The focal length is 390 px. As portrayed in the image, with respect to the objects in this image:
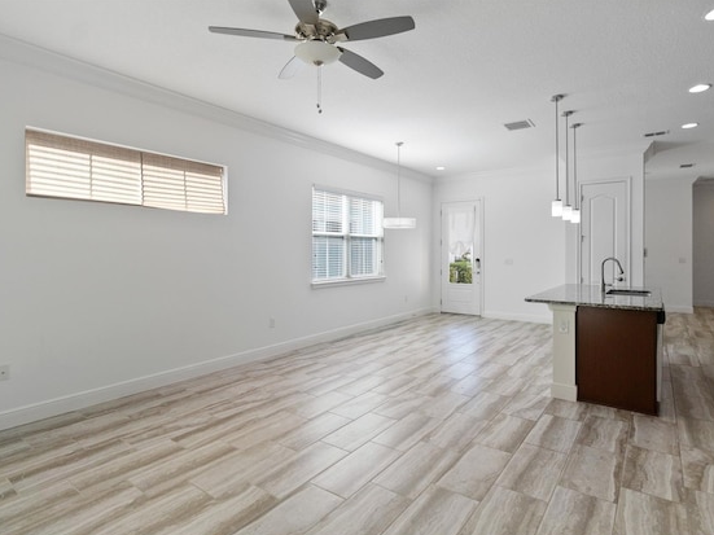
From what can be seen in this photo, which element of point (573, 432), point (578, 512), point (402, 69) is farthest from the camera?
point (402, 69)

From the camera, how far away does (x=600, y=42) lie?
9.33 ft

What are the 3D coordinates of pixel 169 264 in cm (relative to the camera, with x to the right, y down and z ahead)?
(-188, -3, 405)

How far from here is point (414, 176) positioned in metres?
7.78

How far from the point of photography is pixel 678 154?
6.09 meters

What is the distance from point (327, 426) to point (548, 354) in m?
3.28

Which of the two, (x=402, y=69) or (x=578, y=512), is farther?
(x=402, y=69)

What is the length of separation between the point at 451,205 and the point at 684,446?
20.3 ft

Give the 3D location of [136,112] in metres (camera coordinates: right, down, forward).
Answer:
(-2.06, -1.46, 3.81)

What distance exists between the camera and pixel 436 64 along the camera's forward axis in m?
3.28

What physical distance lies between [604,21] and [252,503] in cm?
372

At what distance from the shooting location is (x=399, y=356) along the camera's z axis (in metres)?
4.93

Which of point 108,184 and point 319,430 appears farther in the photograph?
point 108,184

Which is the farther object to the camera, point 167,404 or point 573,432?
point 167,404

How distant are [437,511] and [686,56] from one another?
3.83 meters

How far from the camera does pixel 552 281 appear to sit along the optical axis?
22.7 ft

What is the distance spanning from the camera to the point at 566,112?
170 inches

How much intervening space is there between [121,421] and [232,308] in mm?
1651

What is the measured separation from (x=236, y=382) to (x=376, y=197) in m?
4.01

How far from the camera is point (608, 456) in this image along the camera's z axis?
243 centimetres

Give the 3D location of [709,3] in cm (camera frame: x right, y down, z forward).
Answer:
(222, -167, 236)

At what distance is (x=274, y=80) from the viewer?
3.67 meters

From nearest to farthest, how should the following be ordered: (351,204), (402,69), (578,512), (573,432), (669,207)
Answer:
1. (578,512)
2. (573,432)
3. (402,69)
4. (351,204)
5. (669,207)
